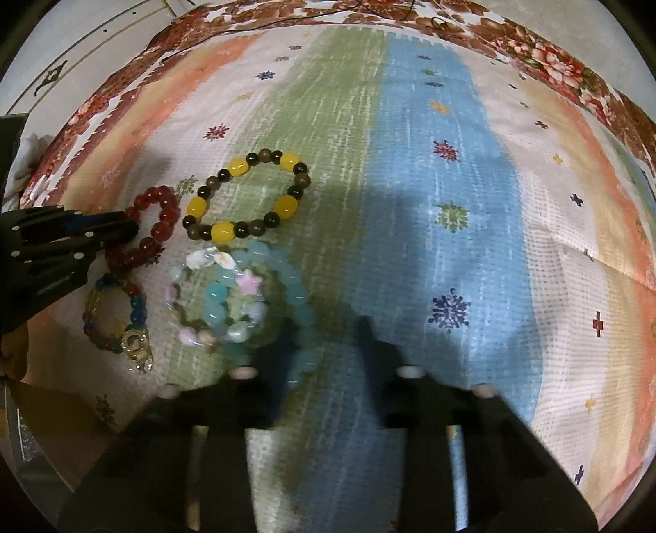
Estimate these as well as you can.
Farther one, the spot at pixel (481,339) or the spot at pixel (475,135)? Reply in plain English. The spot at pixel (475,135) is more distant.
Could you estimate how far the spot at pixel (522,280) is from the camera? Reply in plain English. About 11.9 cm.
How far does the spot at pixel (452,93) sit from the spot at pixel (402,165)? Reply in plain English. Roughly 15.1 cm in a straight line.
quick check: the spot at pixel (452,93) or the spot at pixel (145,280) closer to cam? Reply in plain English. The spot at pixel (145,280) is nearer.
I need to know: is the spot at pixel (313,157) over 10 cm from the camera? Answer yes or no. yes
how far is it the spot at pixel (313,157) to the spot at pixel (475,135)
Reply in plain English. Around 14.4 cm.
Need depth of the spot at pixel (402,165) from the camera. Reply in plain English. I'd say 15.7 cm.
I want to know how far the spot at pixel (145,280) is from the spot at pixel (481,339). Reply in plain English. ~20.4 cm
